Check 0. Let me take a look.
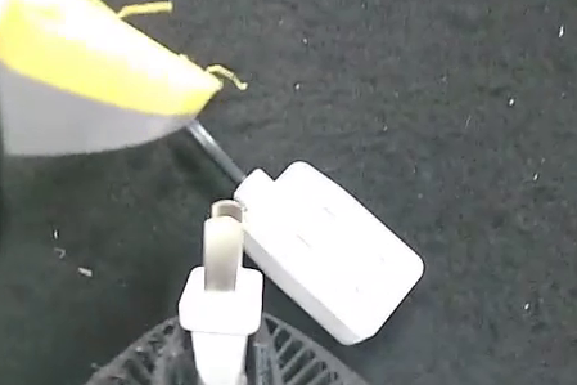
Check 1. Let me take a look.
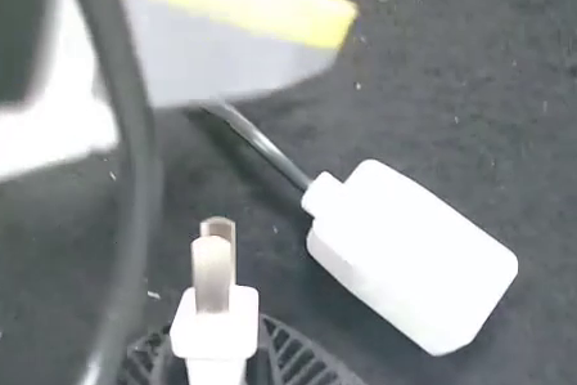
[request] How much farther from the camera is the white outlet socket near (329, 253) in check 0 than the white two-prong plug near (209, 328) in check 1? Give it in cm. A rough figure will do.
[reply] 5 centimeters.
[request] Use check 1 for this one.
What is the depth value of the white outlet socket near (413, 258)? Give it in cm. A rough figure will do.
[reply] 14 centimeters.
